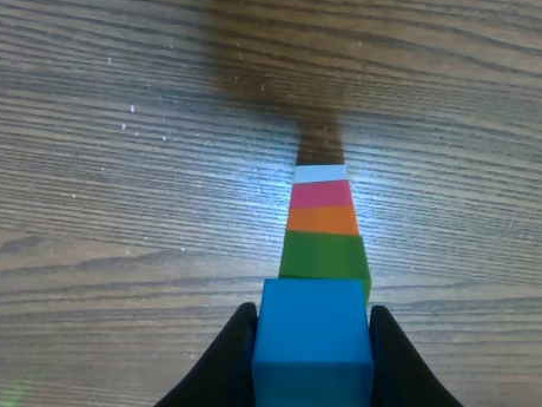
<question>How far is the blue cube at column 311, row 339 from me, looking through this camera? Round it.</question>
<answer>about 8 cm</answer>
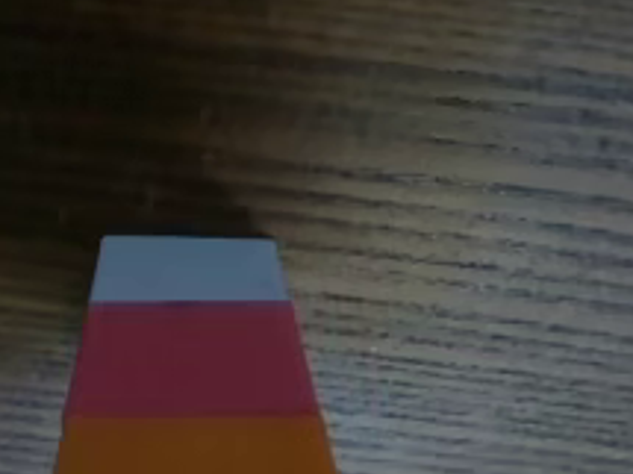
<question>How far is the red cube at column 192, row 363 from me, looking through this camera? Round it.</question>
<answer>about 10 cm</answer>
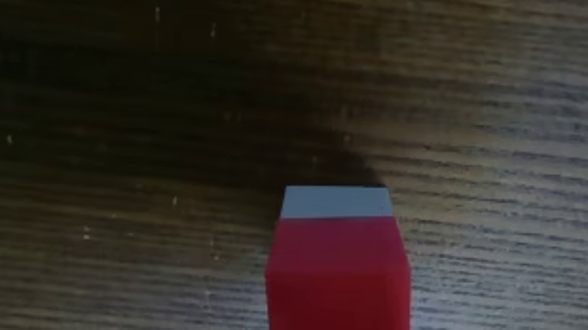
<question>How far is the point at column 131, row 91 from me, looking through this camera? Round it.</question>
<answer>about 15 cm</answer>
